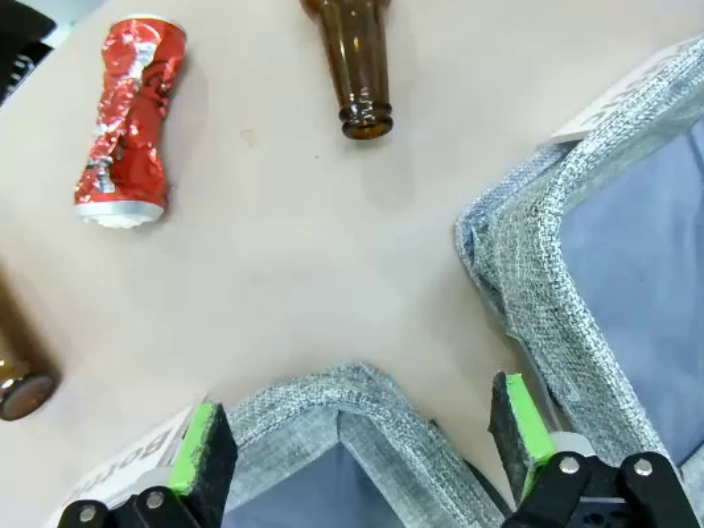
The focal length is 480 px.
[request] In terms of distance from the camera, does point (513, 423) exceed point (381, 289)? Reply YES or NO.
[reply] NO
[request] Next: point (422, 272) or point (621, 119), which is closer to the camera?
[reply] Point (621, 119)
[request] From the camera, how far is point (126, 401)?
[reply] 10.3 inches
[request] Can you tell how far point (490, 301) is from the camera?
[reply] 9.3 inches
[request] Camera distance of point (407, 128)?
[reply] 10.2 inches
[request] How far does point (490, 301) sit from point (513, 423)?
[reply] 5.0 inches
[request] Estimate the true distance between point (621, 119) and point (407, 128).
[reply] 5.6 inches
